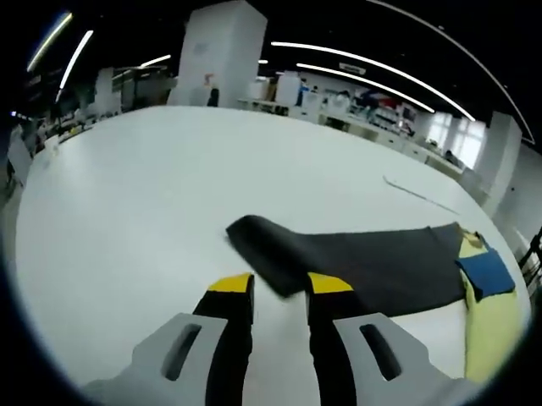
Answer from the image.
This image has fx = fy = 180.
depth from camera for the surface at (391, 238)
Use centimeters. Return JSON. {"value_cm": 20.1}
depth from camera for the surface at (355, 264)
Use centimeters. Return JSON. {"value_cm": 15.9}
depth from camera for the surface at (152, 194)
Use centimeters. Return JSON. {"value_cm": 19.8}
